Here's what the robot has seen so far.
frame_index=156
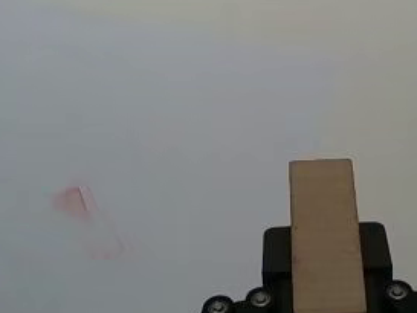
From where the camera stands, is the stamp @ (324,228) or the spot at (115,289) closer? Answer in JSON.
{"estimate": "stamp @ (324,228)"}

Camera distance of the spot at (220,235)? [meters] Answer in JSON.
{"estimate_m": 0.245}

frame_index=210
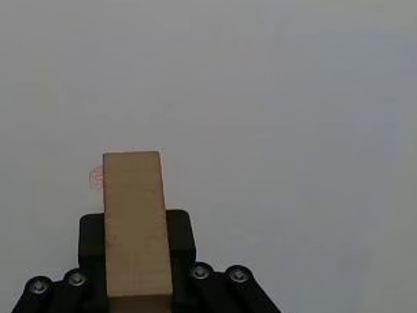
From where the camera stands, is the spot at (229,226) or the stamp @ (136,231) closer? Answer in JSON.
{"estimate": "stamp @ (136,231)"}

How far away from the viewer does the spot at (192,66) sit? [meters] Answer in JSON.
{"estimate_m": 0.214}

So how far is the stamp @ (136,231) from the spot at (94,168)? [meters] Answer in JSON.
{"estimate_m": 0.043}

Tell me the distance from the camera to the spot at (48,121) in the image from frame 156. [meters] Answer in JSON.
{"estimate_m": 0.284}

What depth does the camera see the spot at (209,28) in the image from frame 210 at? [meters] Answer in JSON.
{"estimate_m": 0.224}

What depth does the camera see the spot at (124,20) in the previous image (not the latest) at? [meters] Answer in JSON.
{"estimate_m": 0.325}

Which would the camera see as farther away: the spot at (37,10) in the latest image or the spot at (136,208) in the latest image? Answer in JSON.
{"estimate": "spot at (37,10) in the latest image"}

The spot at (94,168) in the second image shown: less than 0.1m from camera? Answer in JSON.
{"estimate": false}

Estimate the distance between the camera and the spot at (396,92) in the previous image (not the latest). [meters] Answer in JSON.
{"estimate_m": 0.291}

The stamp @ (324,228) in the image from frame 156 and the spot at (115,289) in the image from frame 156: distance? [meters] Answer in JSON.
{"estimate_m": 0.103}

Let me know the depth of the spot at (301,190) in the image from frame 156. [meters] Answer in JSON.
{"estimate_m": 0.162}

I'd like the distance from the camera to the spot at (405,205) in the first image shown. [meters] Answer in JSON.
{"estimate_m": 0.251}

